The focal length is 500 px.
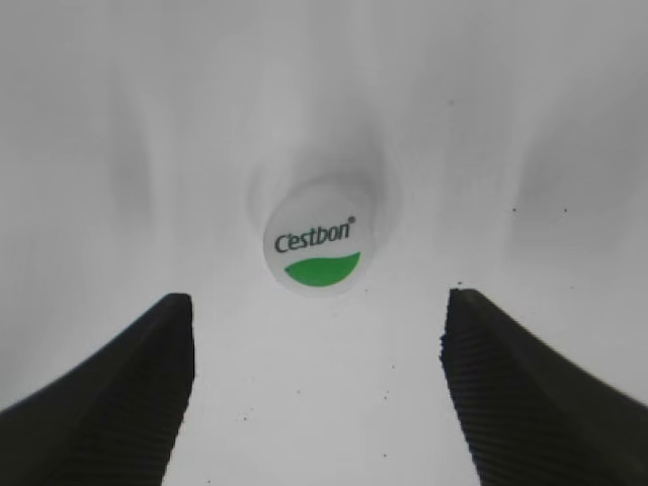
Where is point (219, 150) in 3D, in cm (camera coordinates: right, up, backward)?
(-2.9, 2.0, -13.5)

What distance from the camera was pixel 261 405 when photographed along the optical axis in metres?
0.16

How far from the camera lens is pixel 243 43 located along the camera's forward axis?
127 millimetres

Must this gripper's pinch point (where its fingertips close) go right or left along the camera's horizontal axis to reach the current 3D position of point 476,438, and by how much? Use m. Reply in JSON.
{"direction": "right", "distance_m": 0.032}

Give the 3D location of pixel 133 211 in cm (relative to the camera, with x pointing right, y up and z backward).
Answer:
(-5.4, 0.4, -14.0)

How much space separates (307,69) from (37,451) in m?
0.10

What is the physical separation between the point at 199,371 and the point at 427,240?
8.0cm

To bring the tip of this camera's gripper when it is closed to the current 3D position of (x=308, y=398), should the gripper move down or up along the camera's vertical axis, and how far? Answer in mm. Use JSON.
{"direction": "down", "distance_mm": 29}

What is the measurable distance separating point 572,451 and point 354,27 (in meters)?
0.10

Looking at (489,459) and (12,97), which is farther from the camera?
(12,97)

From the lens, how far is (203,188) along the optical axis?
0.453ft

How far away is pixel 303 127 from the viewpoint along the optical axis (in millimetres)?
133

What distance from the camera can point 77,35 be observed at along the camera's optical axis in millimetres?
128

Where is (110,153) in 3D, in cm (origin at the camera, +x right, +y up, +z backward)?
(-5.9, 1.9, -13.6)

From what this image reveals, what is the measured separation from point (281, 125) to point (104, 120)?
0.155 ft

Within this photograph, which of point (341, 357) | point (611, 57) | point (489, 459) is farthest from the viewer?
point (341, 357)

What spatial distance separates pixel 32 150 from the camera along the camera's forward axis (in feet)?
0.45

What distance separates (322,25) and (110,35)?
5.4 cm

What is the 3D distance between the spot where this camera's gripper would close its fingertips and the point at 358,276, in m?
0.02

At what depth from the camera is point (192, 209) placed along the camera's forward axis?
14.0cm

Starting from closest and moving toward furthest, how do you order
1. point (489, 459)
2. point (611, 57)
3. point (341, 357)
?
point (489, 459) < point (611, 57) < point (341, 357)

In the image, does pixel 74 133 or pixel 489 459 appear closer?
pixel 489 459

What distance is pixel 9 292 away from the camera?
0.15 meters

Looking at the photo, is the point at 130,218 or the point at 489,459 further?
the point at 130,218

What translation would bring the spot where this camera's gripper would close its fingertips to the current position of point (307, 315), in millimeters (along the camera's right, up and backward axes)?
(-5, -2, -27)

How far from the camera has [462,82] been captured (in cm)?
12.9

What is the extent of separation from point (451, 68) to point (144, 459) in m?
0.11
